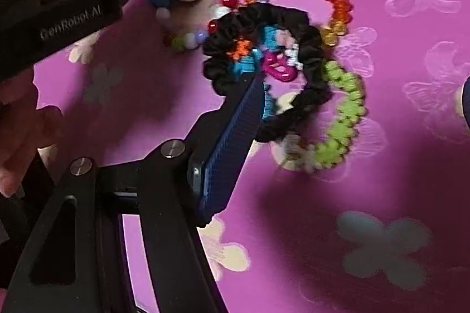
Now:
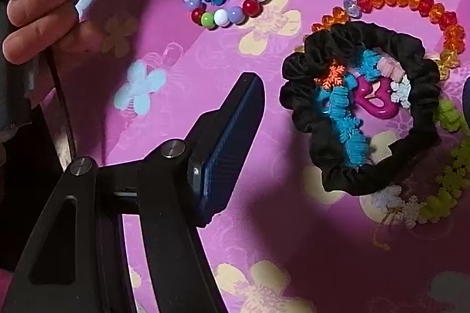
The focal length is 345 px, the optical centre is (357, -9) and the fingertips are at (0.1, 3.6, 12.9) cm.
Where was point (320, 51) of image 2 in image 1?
[228, 29]
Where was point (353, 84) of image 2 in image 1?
[260, 55]
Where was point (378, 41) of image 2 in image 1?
[272, 17]
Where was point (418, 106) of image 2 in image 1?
[306, 66]
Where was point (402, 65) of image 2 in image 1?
[291, 33]
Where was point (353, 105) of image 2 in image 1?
[262, 73]
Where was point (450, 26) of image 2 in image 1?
[338, 0]
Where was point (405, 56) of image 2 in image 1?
[291, 25]
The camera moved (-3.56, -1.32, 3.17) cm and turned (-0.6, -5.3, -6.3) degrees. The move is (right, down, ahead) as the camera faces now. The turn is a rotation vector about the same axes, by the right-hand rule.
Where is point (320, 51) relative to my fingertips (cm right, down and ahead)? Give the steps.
In image 1: (228, 29)
Lens distortion: too large to triangulate
Estimated depth ≈ 13.6 cm
Right of the camera = (x - centre x) * depth / focal length = (320 - 357) * 13.6 / 345 = -1.5 cm
Down from the camera = (y - centre y) * depth / focal length = (51 - (-9)) * 13.6 / 345 = 2.4 cm
Offset = (right, down, depth) - fingertips = (-1.5, 2.4, 13.6) - (0.1, 3.6, 12.9) = (-1.6, -1.2, 0.7) cm
Would closing now pinch that exact spot? maybe
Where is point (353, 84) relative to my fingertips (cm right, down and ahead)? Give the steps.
In image 1: (260, 55)
Lens distortion: too large to triangulate
Estimated depth ≈ 14.1 cm
Right of the camera = (x - centre x) * depth / focal length = (353 - 357) * 14.1 / 345 = -0.2 cm
Down from the camera = (y - centre y) * depth / focal length = (84 - (-9)) * 14.1 / 345 = 3.8 cm
Offset = (right, down, depth) - fingertips = (-0.2, 3.8, 14.1) - (0.1, 3.6, 12.9) = (-0.3, 0.2, 1.2) cm
Would closing now pinch that exact spot? maybe
